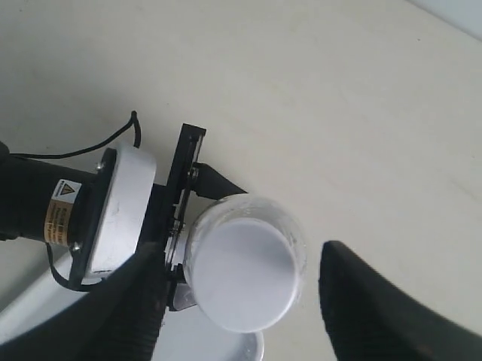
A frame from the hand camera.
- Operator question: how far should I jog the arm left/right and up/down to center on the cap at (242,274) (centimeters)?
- left by 0.1 centimetres, down by 0.4 centimetres
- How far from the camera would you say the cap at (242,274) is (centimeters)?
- 12.4 centimetres
